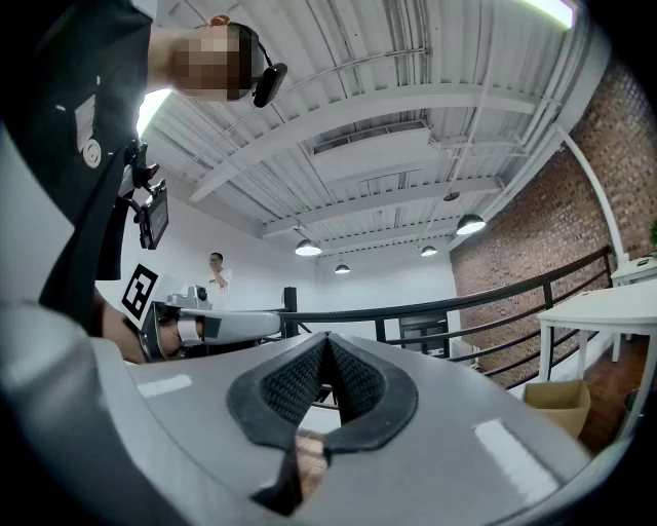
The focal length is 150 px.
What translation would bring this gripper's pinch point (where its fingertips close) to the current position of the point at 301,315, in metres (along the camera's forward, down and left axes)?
(1.101, 0.399, 0.208)

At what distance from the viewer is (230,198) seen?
8.824 ft

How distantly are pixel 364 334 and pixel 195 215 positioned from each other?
623.2 centimetres

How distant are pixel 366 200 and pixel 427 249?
9.589 feet

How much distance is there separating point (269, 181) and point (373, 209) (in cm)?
201.1

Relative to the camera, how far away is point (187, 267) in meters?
2.060

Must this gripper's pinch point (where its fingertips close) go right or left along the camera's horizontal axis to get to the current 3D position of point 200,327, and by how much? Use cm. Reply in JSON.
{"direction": "left", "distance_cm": 12.4}

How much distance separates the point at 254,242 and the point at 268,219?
0.684 metres

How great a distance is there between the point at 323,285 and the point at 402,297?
3.298 meters

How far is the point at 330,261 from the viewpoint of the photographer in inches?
265.75

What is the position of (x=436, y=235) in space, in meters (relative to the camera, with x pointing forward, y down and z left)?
(5.382, -0.972, -4.329)

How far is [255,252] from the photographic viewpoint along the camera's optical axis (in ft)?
11.691

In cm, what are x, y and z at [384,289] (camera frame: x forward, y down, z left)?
(590.8, 115.4, -225.7)

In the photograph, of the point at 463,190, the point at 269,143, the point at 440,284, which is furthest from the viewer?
the point at 440,284

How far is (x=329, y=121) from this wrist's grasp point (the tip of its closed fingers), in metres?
1.883

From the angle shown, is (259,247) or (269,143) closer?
(269,143)

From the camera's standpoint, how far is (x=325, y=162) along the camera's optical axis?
1.747 m

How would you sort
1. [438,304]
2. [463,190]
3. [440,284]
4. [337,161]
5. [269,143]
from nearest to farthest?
[438,304], [269,143], [337,161], [463,190], [440,284]

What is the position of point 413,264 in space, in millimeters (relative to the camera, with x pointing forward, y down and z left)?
(5725, 171, -3408)

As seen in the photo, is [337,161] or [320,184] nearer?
[337,161]

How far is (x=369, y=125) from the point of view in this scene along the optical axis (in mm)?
1550

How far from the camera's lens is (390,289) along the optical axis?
582.9 centimetres

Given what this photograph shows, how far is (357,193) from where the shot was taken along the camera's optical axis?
2.914m

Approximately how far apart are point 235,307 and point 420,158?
4078 mm

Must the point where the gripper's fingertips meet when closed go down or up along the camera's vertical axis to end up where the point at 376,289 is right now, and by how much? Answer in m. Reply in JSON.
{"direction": "down", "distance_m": 1.108}

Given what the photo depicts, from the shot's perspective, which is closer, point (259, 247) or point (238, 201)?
point (238, 201)

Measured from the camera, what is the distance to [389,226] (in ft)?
14.646
